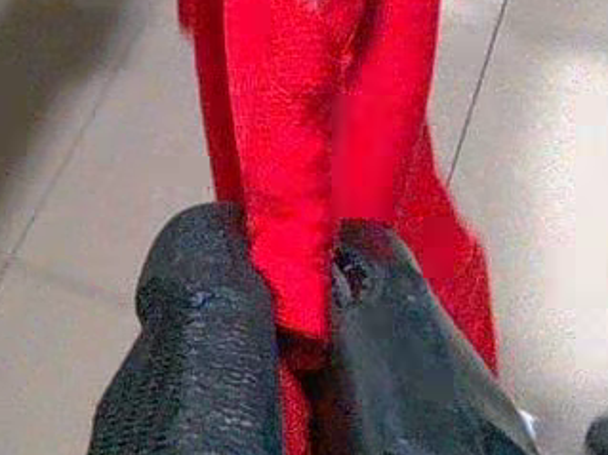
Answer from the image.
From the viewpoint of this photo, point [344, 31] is 91 mm away.
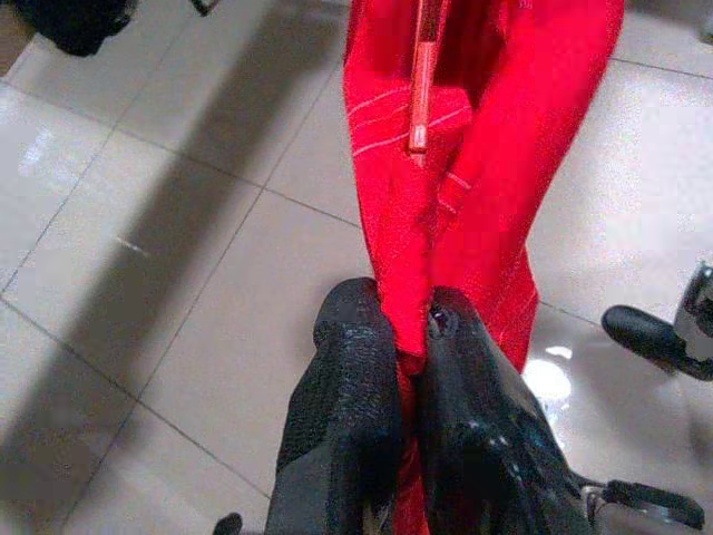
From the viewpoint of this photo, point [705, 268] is 491 mm away.
